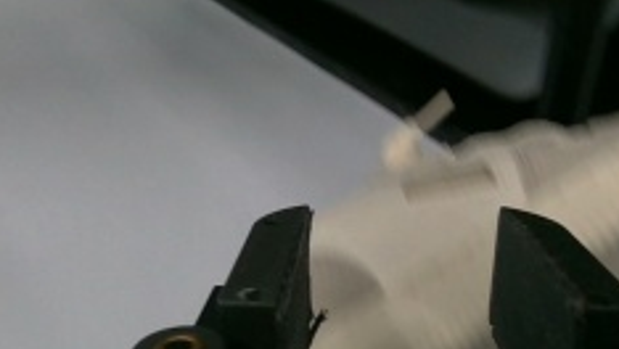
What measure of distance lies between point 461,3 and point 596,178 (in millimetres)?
192

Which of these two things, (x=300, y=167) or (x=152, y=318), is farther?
(x=300, y=167)

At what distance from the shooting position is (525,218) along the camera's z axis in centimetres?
9.0

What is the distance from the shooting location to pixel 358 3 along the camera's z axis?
32.1 centimetres

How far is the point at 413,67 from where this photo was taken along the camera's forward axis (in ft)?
0.863

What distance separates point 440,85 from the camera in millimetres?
252

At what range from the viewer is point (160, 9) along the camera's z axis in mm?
355

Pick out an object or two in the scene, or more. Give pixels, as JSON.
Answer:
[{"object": "blurred sole", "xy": [527, 196]}]

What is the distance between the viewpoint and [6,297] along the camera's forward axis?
238 mm

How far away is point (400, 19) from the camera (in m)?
0.305

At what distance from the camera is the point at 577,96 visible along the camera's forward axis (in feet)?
0.606

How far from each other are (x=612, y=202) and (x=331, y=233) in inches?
2.77

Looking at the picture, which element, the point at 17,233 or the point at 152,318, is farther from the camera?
the point at 17,233

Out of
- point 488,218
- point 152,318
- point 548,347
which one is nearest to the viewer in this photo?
point 548,347

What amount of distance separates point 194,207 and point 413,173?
0.119 metres

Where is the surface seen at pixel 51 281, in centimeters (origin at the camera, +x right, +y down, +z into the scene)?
(-10.5, 4.4, 23.9)

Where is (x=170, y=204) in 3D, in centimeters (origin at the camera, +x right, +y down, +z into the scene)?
(-6.0, 1.3, 25.3)

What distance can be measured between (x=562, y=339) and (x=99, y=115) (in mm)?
275
